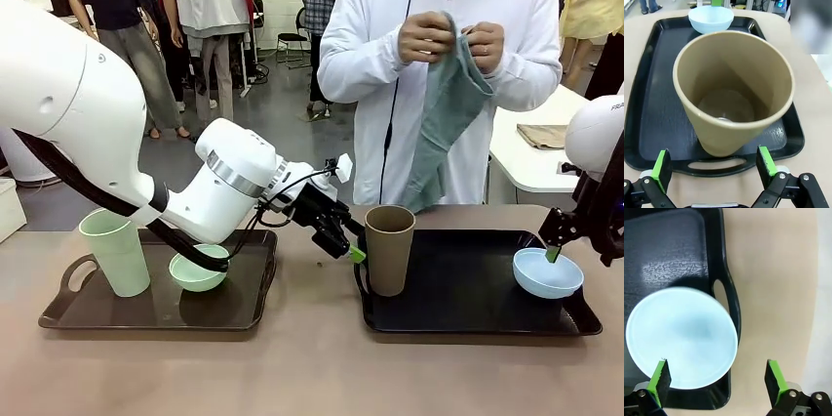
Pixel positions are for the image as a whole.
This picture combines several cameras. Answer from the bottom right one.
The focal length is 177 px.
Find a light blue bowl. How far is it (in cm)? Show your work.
Position in the image: (682, 337)
Edges: (631, 313), (733, 361)
Span in the image = sqrt((733 - 631)^2 + (361 - 313)^2) = 113 px
Real span: about 10.9 cm
Distance = focal length * real span / span in the image = 177 * 10.9 / 113 = 17.1 cm
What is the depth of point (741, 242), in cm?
18.2
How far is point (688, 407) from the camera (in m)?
0.243
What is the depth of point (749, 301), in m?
0.207
